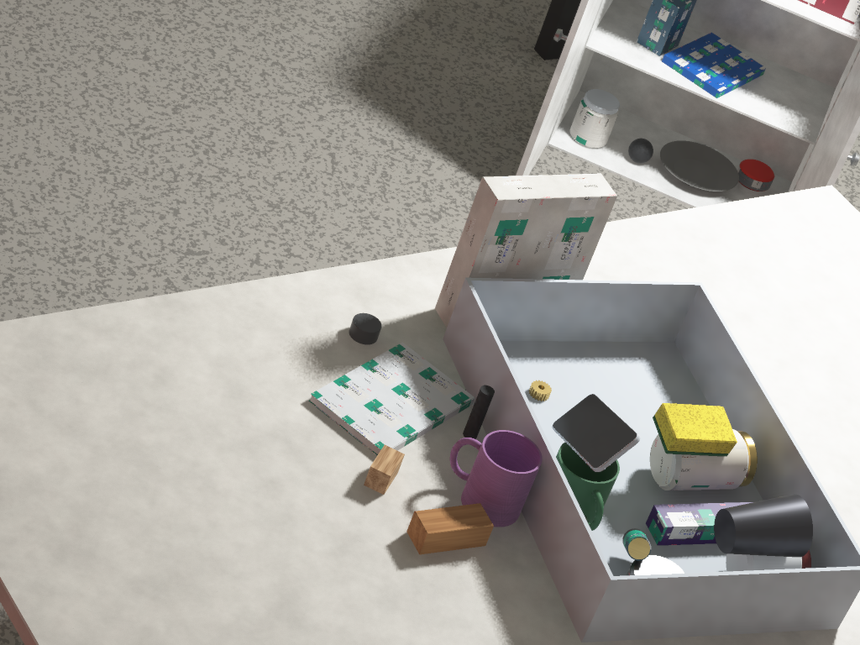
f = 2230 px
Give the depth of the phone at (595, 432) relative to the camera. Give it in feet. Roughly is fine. Depth: 10 feet.
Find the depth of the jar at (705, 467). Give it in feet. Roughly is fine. I'd estimate 10 feet.
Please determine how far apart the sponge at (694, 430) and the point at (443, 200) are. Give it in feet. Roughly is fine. They're about 6 feet apart.
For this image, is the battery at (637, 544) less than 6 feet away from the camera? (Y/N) N
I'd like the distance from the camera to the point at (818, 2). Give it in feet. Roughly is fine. Approximately 15 feet.
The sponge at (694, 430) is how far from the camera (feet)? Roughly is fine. Roughly 10 feet from the viewpoint.
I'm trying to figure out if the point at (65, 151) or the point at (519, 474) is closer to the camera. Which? The point at (519, 474) is closer to the camera.
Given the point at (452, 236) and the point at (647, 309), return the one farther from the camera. It would be the point at (452, 236).
